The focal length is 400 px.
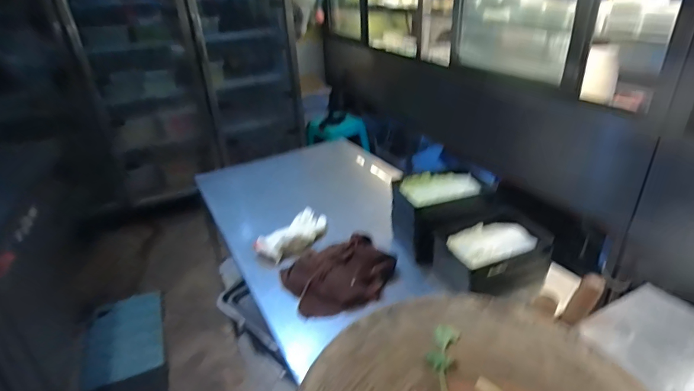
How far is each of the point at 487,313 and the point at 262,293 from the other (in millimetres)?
432

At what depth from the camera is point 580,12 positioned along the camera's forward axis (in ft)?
4.021

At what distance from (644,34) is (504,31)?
59.5cm

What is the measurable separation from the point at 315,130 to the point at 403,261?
2.027 meters

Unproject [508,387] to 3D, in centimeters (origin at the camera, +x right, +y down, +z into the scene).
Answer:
(18.9, 22.5, 47.5)

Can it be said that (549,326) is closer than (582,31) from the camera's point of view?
Yes

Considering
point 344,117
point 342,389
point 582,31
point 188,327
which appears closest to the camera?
point 342,389

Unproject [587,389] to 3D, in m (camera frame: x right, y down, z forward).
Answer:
(0.276, 0.223, 0.465)

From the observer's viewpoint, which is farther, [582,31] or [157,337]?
[157,337]

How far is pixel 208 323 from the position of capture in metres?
1.674

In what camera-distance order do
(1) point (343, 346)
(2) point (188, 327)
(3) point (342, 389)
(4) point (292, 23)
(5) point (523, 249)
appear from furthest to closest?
(4) point (292, 23), (2) point (188, 327), (5) point (523, 249), (1) point (343, 346), (3) point (342, 389)

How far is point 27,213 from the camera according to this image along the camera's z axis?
4.576ft

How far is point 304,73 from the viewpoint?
269.3 cm

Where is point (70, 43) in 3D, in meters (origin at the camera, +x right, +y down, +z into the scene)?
(-1.290, -0.709, 1.889)

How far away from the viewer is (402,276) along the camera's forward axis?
80.4cm

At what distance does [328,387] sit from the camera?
1.555ft

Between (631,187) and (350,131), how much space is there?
5.133ft

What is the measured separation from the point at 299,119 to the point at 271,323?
211.4cm

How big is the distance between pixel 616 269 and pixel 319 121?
1954 millimetres

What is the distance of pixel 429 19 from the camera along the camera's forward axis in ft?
6.775

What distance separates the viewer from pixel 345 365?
50.2 cm

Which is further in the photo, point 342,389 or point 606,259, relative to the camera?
point 606,259

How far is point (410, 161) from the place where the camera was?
8.139 feet
